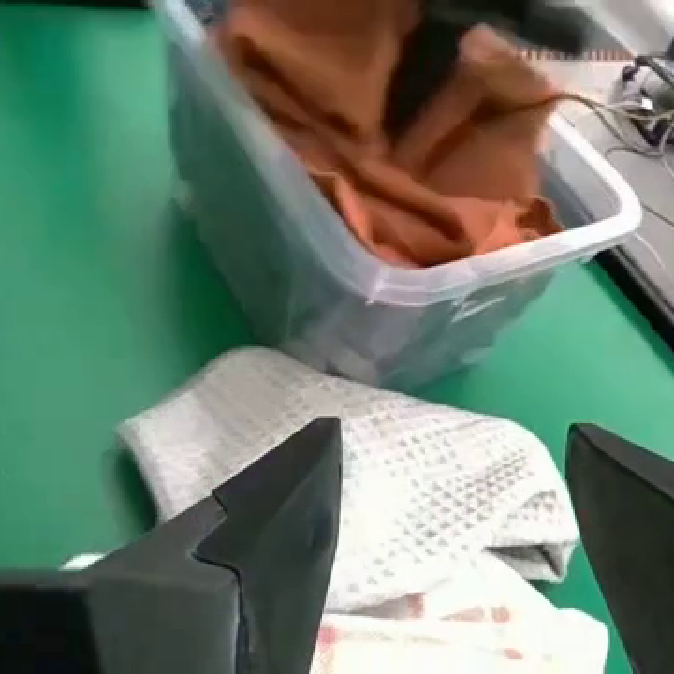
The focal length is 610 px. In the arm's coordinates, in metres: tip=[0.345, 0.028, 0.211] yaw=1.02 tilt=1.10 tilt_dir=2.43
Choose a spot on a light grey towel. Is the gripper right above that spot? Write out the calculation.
Light grey towel: pixel (379, 450)
Where the gripper would land: below the image
Error right in the image ≈ 0.023 m
Error up in the image ≈ 0.083 m
Image right, in the arm's axes = (cos(yaw), sin(yaw)) = (cos(1.02), sin(1.02)) = (0.523, 0.852)
Image up, in the arm's axes = (-sin(yaw), cos(yaw)) = (-0.852, 0.523)
Move = error right · image right + error up · image up = 0.023 · (0.523, 0.852) + 0.083 · (-0.852, 0.523) = (-0.059, 0.063) m
Goal = tip + move = (0.345, 0.028) + (-0.059, 0.063) = (0.286, 0.091) m
Length of the move = √((-0.059)² + 0.063²) = 0.086 m
Lined up (within 0.02 m)? 0.086 ≥ 0.02, so no
